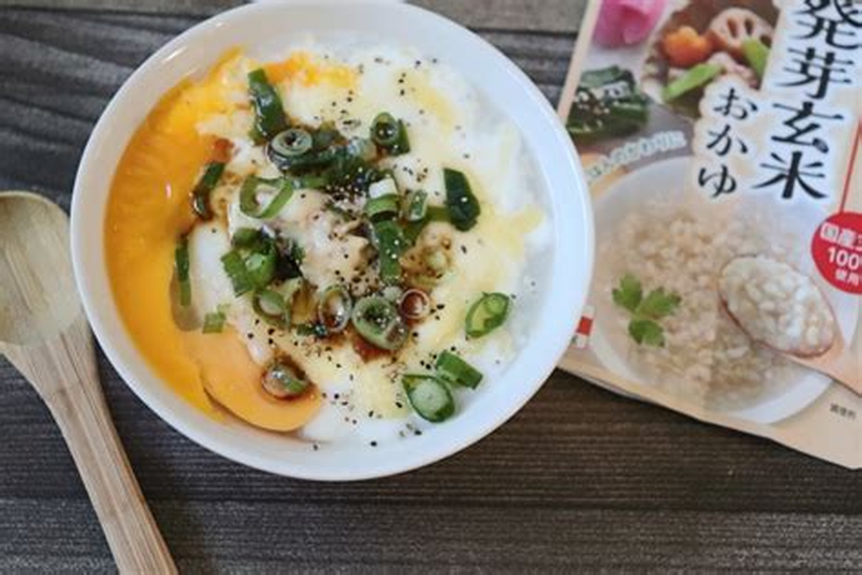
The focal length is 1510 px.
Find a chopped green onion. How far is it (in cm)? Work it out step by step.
Pixel: (264, 108)
Edges: (259, 68), (270, 137)
Size in the image = √((270 - 259)² + (137 - 68)²) = 70 px
True size ≈ 2.0 cm
Distance from the camera = focal length × true size / size in the image = 1510 × 2.0 / 70 = 43.1 cm
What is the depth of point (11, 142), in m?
0.465
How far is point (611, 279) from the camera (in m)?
0.464
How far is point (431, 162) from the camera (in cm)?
43.4
